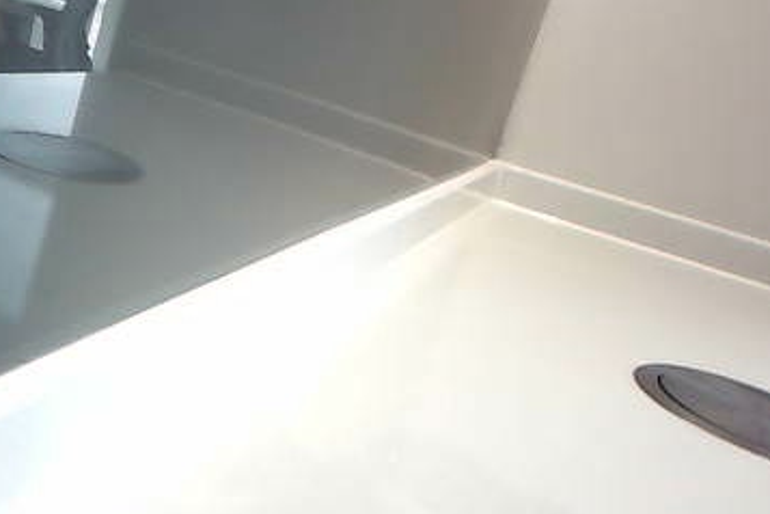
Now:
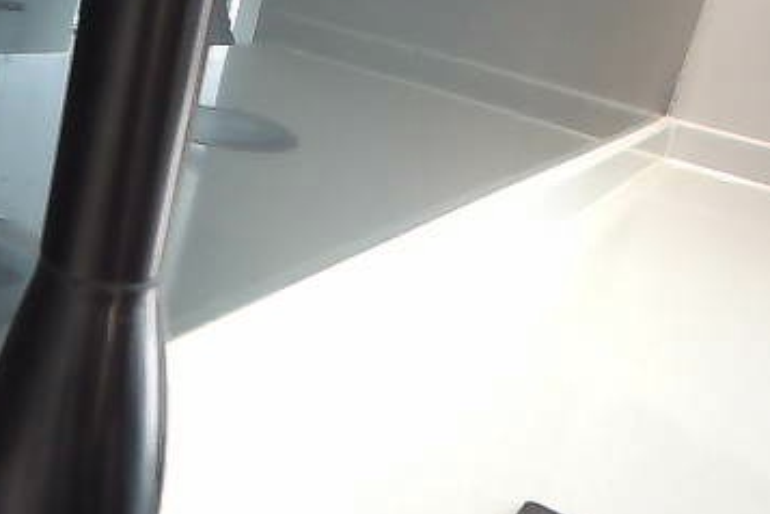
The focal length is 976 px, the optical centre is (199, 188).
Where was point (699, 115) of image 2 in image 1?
[526, 159]
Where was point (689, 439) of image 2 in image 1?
[494, 475]
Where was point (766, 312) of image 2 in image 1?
[575, 349]
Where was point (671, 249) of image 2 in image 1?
[494, 287]
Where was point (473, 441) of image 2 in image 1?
[289, 480]
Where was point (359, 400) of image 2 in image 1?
[180, 439]
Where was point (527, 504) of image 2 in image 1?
out of view
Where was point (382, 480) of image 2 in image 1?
out of view
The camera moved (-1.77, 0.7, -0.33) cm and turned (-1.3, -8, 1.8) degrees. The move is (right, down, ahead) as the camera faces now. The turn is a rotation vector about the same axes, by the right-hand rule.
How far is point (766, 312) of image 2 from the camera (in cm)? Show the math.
In image 1: (575, 349)
Lens distortion: small
With the camera's turn undone = (575, 349) rotated by (1.3, 8, -1.8) degrees = (745, 322)
Parallax in x = 745 - 766 = -21 px
Pixels from centre = 745 - 199 = 546 px
Depth = (focal length × move right - pixels from centre × move ahead) / parallax = (976 × (-1.77) - 546 × (-0.33)) / (-21) = (-1727.52 - (-180.18)) / (-21) = -1547.34 / (-21) = 73.7 cm
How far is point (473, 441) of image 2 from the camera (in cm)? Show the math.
In image 1: (289, 480)
Lens distortion: small
With the camera's turn undone = (289, 480) rotated by (1.3, 8, -1.8) degrees = (437, 457)
Parallax in x = 437 - 473 = -36 px
Pixels from centre = 437 - 199 = 238 px
Depth = (focal length × move right - pixels from centre × move ahead) / parallax = (976 × (-1.77) - 238 × (-0.33)) / (-36) = (-1727.52 - (-78.54)) / (-36) = -1648.98 / (-36) = 45.8 cm
